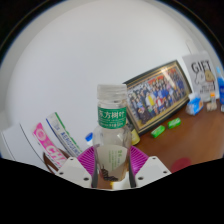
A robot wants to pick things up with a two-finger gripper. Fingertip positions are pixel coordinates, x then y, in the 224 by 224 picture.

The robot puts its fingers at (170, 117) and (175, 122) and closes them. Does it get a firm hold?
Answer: No

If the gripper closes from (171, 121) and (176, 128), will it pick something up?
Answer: Yes

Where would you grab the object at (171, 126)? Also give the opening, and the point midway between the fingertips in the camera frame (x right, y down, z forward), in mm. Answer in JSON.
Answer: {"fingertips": [[168, 127], [181, 122]], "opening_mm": 90, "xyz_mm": [363, 78, 408]}

